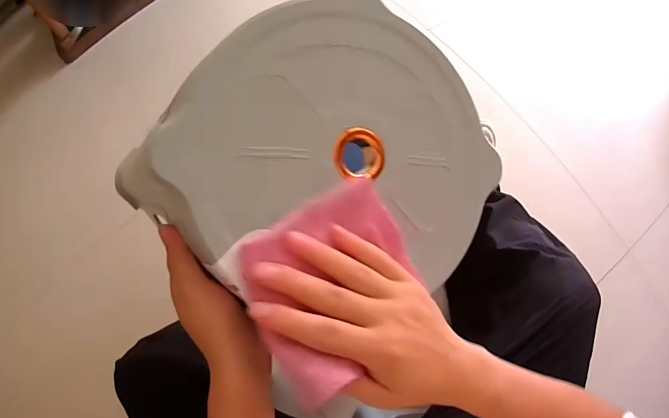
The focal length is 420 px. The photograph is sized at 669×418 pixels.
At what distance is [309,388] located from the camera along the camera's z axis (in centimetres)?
22.7

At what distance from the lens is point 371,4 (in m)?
0.29

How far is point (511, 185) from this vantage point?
32.75 inches

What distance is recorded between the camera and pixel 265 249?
250 millimetres

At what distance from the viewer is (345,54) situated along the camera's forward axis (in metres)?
0.28

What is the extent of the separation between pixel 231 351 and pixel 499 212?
55.2cm

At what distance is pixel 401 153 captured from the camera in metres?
0.30

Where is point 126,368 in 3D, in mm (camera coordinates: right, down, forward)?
(-236, 172, 401)

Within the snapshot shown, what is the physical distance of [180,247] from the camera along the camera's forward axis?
0.28 meters

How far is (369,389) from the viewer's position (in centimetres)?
24.3

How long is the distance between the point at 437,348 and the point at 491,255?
417 mm

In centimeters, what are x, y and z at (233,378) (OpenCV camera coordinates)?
(-7.1, 11.6, 26.6)

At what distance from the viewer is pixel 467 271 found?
2.199ft

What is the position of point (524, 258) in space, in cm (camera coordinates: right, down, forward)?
(28.3, 6.9, 57.3)
